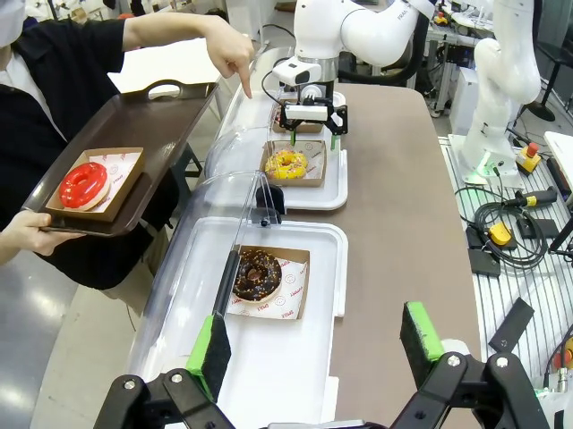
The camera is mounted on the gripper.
estimated width of the yellow sprinkled donut at column 287, row 164 (cm): 9.1
the dark tray at column 158, row 124 depth (cm): 52.1
the white plastic tray at column 277, row 380 z-depth (cm): 44.3
